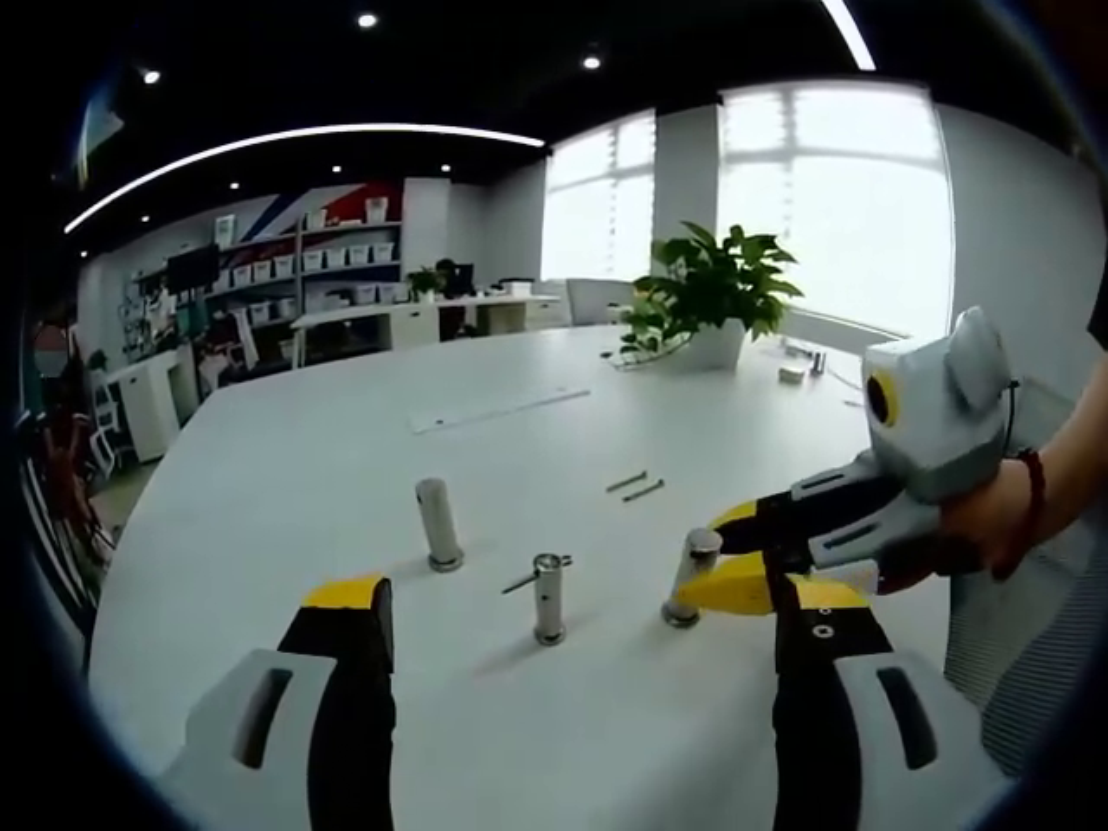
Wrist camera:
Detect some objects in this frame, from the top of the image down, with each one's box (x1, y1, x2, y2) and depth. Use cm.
- white storage bin: [365, 197, 388, 225], 407.1 cm
- green potted plant: [622, 222, 802, 369], 75.2 cm
- white storage bin: [372, 242, 395, 263], 434.1 cm
- white storage bin: [324, 248, 346, 270], 390.2 cm
- white storage bin: [274, 254, 294, 279], 343.9 cm
- green potted plant: [407, 267, 445, 301], 311.1 cm
- white storage bin: [353, 284, 377, 305], 437.6 cm
- white desk: [291, 296, 561, 369], 265.7 cm

